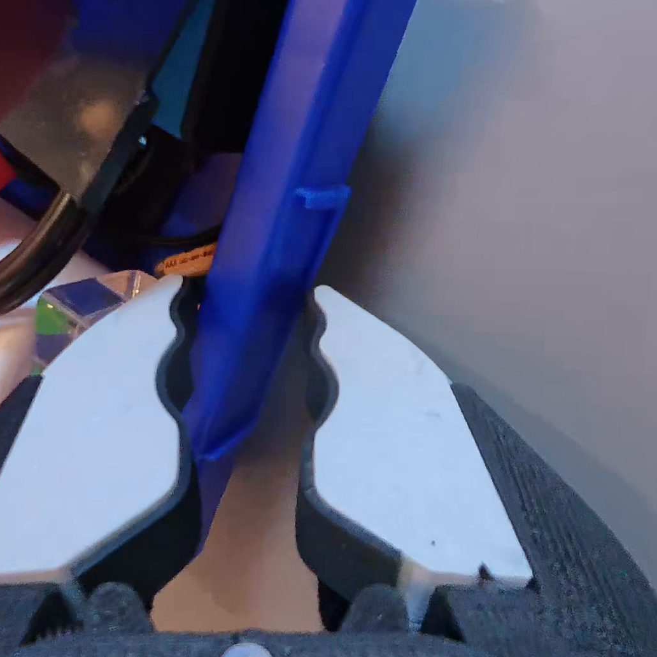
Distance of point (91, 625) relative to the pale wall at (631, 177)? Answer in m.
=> 0.135
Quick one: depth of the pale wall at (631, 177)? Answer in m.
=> 0.126
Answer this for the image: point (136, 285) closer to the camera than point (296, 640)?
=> Nope
